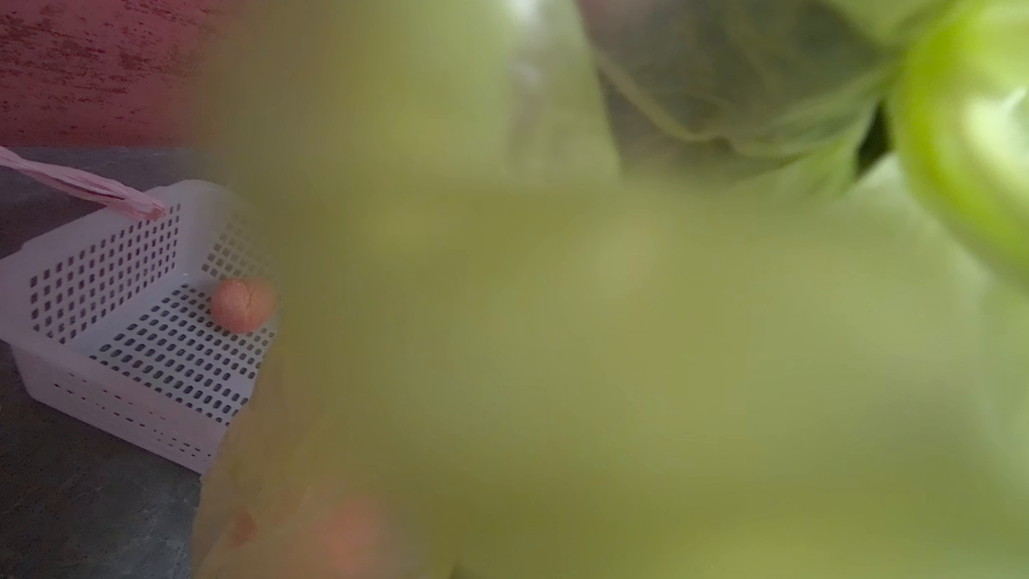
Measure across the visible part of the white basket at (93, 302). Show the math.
Actual span ≈ 23.2 cm
Edge pixels: (80, 419), (188, 181)
Span in pixels = sqrt((188 - 80)^2 + (419 - 181)^2) = 261 px
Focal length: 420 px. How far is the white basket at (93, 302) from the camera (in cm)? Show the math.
Depth = focal length * actual span / span in pixels = 420 * 23.2 / 261 = 37.3 cm
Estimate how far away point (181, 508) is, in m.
0.341
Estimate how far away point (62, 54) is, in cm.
46.6
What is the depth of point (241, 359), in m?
0.464
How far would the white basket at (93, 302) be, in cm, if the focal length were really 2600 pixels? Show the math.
Depth = focal length * actual span / span in pixels = 2600 * 23.2 / 261 = 231.1 cm
